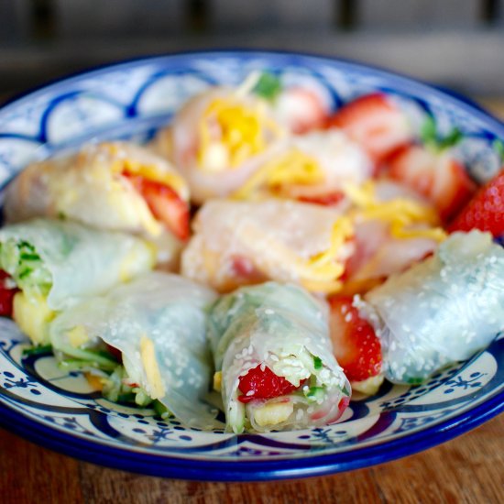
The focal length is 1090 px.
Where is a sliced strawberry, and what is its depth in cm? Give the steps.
Position in the image: (433, 178)
Edge pixels: (395, 153), (468, 200)
Size in pixels = √((468 - 395)² + (200 - 153)²) = 87 px
Physical size ≈ 4.2 cm
Distance from the camera = focal length × physical size / size in pixels = 1090 × 4.2 / 87 = 52.6 cm
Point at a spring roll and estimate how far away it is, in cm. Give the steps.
Position in the image: (107, 193)
Edge pixels: (14, 180), (188, 208)
Size in pixels = √((188 - 14)² + (208 - 180)²) = 176 px
Physical size ≈ 7.8 cm
Distance from the camera = focal length × physical size / size in pixels = 1090 × 7.8 / 176 = 48.3 cm
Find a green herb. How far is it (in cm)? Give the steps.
Position in the image: (436, 138)
Edge pixels: (421, 130), (459, 141)
Size in pixels = √((459 - 421)² + (141 - 130)²) = 40 px
Physical size ≈ 2.0 cm
Distance from the camera = focal length × physical size / size in pixels = 1090 × 2.0 / 40 = 54.5 cm
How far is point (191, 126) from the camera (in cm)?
51.6
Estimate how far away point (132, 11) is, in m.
0.658
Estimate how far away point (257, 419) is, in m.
0.397
